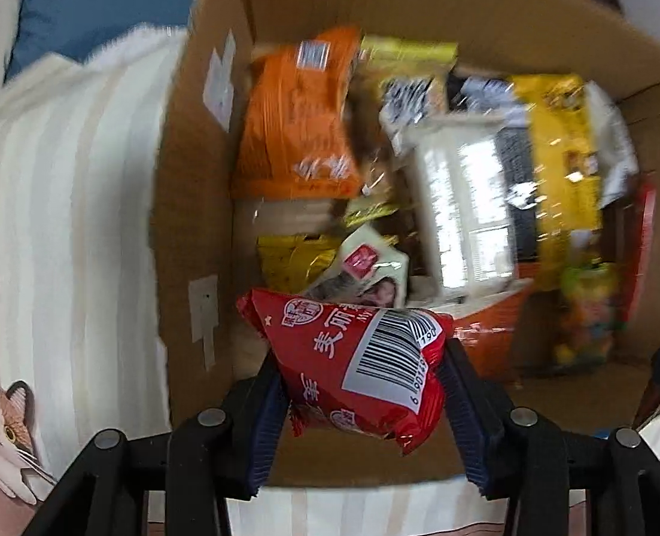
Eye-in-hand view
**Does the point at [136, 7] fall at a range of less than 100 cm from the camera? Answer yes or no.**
Yes

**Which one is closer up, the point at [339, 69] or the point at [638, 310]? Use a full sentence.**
Between the point at [339, 69] and the point at [638, 310], the lens is nearest to the point at [339, 69].

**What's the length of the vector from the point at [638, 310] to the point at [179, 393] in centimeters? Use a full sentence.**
The direct distance between the point at [638, 310] and the point at [179, 393] works out to 33.2 cm.

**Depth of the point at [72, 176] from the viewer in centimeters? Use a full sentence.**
Looking through the camera, the point at [72, 176] is about 20.0 cm away.

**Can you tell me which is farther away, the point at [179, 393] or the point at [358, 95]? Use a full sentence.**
Between the point at [179, 393] and the point at [358, 95], the more distant from the lens is the point at [358, 95].

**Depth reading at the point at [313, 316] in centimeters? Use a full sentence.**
In camera coordinates, the point at [313, 316] has a depth of 10.0 cm.

